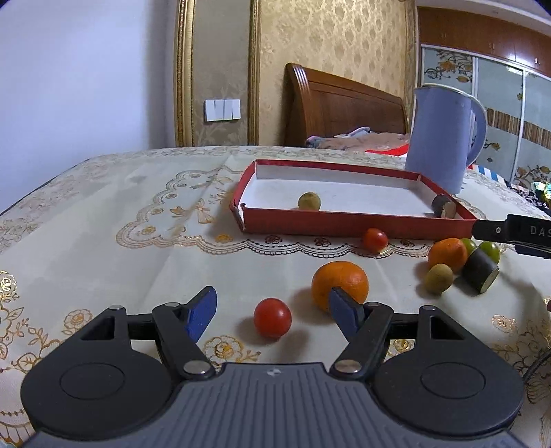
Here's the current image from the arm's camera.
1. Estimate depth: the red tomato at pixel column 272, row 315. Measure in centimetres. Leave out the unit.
15.8
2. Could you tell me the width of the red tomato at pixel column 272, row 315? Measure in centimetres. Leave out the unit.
2.4
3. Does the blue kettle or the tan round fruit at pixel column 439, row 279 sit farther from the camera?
blue kettle
